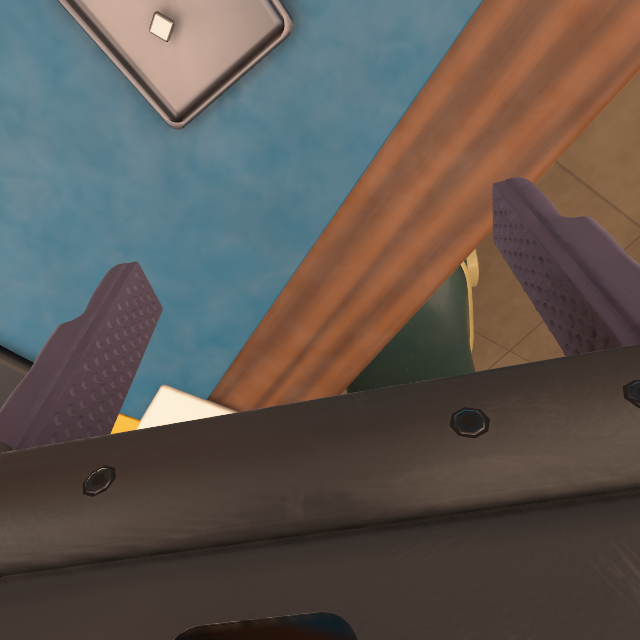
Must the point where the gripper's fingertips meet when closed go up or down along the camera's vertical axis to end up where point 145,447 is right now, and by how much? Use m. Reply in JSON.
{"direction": "down", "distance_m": 0.040}

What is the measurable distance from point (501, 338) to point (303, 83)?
1.286 metres

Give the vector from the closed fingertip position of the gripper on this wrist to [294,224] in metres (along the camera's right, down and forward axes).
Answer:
(-0.023, -0.071, 0.313)

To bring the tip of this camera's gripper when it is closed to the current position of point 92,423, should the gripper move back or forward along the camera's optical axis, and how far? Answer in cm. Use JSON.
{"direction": "back", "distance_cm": 3.7}

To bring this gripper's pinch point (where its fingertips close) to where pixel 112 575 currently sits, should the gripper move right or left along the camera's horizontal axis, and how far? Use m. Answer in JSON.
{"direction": "left", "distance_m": 0.022}

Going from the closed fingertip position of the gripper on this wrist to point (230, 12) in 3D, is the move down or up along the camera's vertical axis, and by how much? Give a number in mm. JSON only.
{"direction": "up", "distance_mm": 209}

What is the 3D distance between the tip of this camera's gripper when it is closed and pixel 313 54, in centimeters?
29.3

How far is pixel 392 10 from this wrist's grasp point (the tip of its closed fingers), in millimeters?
302

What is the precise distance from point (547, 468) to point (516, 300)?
147.6cm

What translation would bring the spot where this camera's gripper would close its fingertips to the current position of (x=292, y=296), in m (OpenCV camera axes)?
(-0.028, -0.004, 0.371)

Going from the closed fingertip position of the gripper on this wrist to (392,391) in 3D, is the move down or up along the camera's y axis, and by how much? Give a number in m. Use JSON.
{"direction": "down", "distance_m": 0.032}

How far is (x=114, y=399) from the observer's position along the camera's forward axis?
124 mm

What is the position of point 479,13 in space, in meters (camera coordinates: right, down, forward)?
(0.123, -0.236, 0.365)

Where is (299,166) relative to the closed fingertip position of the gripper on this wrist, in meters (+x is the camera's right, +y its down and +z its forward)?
(-0.017, -0.117, 0.279)

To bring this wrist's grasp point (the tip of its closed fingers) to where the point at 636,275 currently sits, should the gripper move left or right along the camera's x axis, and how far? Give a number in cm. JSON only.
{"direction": "right", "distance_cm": 6.3}

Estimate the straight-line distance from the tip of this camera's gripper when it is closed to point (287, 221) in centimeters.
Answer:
32.1

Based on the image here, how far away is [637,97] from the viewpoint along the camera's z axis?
3.533ft

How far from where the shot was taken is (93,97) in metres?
0.392

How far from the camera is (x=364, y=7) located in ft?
1.172

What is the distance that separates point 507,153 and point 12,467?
1.488 ft
